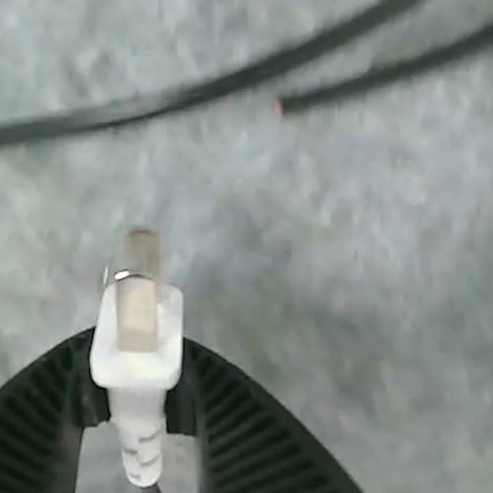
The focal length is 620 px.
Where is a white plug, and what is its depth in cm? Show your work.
Position in the image: (136, 339)
Endpoints: (90, 356), (180, 361)
Apparent size = √((180 - 90)² + (361 - 356)²) = 90 px
True size ≈ 1.6 cm
Distance = focal length · true size / apparent size = 620 · 1.6 / 90 = 11.0 cm
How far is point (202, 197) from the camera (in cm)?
13.6
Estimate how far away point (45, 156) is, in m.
0.132
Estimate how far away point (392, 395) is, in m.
0.159
